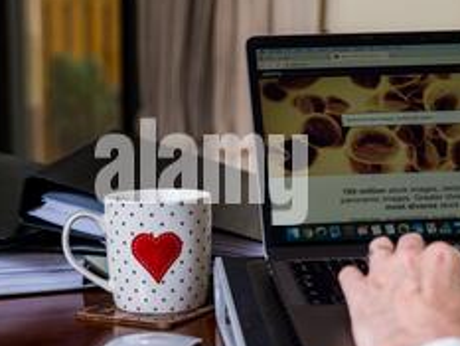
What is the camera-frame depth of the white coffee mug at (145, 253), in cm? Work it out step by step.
Opposite edges: (61, 249), (212, 249)
Real span parallel to the image plane ≈ 13.3 cm
Span in pixels = 212 - 61 = 151 px
Focal length ≈ 1050 px
Distance from the camera = focal length * real span / span in pixels = 1050 * 13.3 / 151 = 92.5 cm
